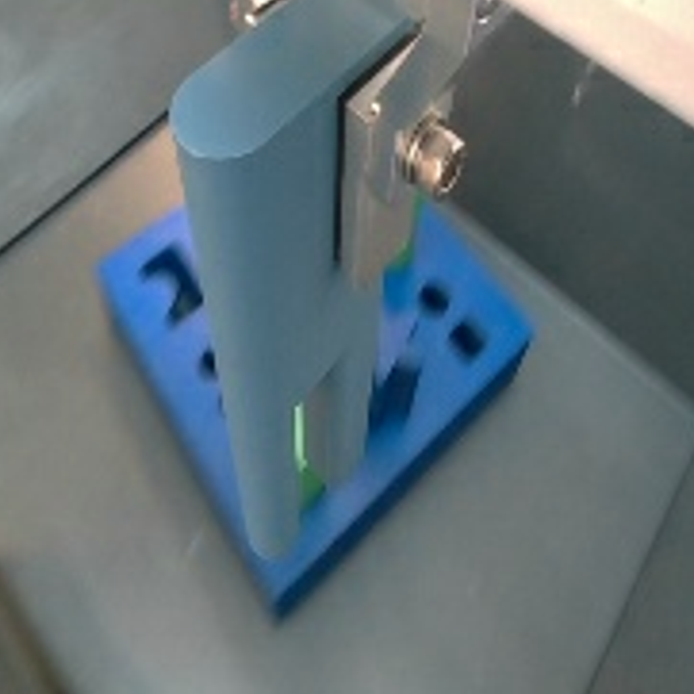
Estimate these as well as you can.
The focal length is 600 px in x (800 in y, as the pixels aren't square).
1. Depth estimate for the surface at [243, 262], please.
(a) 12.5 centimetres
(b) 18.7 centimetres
a
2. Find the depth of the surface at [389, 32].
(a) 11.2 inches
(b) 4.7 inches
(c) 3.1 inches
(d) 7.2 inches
b
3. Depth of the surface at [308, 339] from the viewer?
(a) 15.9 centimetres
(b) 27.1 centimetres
a
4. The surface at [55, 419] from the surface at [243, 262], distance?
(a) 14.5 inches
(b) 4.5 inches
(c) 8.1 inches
a
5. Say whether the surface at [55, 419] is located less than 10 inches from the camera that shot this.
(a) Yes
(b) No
b
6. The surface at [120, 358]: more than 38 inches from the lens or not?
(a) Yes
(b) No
b
